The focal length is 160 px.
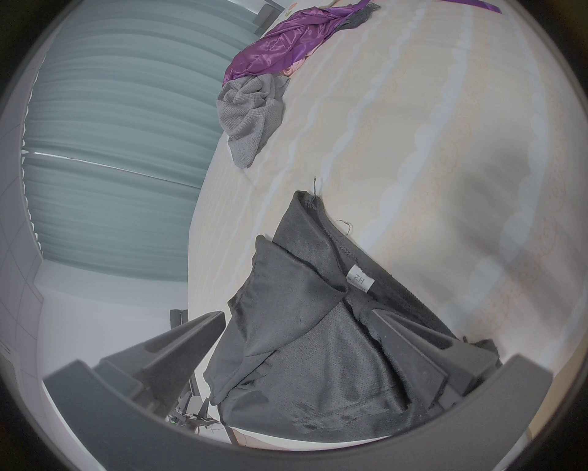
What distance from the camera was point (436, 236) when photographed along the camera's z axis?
7.5cm

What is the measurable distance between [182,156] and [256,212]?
1.495m

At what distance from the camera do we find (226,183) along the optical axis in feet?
1.486

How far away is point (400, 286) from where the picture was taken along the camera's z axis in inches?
3.46

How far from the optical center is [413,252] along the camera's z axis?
0.279ft

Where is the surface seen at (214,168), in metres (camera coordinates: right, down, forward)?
(-0.434, -0.367, 0.773)

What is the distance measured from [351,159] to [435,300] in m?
0.126

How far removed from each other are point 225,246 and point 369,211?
1.055 feet

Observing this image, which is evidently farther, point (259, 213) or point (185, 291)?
point (185, 291)

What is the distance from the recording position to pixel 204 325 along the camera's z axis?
2.61 inches

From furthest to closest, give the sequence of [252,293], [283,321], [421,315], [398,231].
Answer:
[252,293] > [283,321] > [398,231] > [421,315]

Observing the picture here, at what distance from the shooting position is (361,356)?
8.7cm

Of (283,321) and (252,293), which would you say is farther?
(252,293)

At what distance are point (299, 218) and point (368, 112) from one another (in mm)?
123

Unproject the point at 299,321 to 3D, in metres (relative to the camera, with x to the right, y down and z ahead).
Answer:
(0.005, 0.073, 0.127)

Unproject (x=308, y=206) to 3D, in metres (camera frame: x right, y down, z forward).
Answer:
(0.014, -0.028, 0.150)

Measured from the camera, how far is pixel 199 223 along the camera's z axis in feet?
2.685

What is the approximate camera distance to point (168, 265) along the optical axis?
184.7cm

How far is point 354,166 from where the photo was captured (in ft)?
0.416

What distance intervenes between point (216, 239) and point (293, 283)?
35.6 centimetres

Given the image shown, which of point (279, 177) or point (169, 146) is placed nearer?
point (279, 177)

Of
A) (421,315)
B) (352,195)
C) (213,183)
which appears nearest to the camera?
(421,315)

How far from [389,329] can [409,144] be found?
123 millimetres
